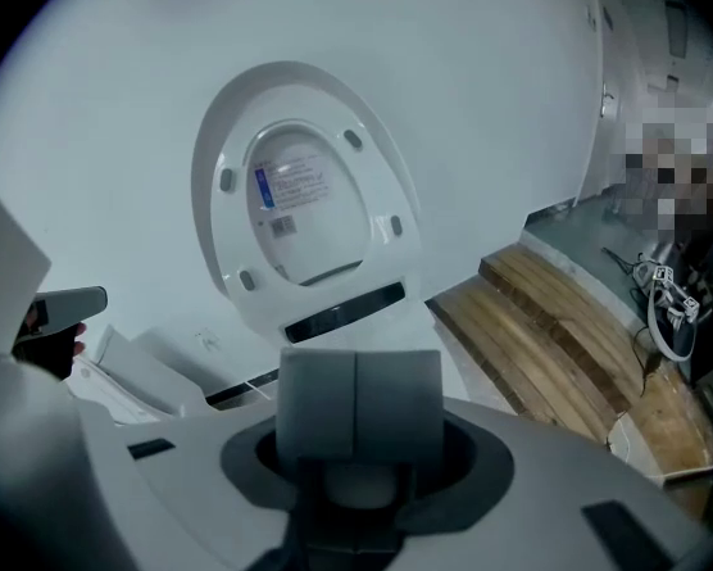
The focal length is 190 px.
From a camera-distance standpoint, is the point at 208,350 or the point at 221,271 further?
the point at 208,350

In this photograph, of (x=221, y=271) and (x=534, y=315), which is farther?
(x=534, y=315)

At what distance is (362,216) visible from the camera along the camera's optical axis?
41.3cm

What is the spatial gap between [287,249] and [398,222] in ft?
0.77

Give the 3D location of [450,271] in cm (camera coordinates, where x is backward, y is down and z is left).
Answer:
(-87.3, -7.2, -45.3)

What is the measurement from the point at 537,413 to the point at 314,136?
1040 mm

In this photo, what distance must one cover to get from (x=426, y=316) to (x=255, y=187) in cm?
48.9

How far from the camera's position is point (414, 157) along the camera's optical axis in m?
0.49

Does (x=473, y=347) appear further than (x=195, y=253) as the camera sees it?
Yes

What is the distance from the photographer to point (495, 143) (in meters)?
0.52

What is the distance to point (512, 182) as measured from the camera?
66.4 centimetres

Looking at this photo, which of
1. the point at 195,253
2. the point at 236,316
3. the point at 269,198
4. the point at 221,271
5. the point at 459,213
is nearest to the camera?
the point at 221,271

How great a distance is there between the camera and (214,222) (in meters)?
0.29

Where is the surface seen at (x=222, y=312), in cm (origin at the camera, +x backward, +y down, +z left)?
(-56.0, 8.2, 43.1)

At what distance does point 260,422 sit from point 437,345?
0.47 m

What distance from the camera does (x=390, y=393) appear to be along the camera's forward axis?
0.222 feet

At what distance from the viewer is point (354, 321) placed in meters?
0.43

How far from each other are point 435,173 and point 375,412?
0.67 meters

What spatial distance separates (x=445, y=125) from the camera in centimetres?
44.5

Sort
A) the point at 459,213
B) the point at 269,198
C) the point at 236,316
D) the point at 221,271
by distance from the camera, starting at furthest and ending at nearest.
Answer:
1. the point at 459,213
2. the point at 236,316
3. the point at 269,198
4. the point at 221,271

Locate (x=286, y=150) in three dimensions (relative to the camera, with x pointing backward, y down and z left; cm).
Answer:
(-32.6, -25.9, 13.7)

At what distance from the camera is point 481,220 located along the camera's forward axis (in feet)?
2.41

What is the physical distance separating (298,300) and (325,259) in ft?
0.40
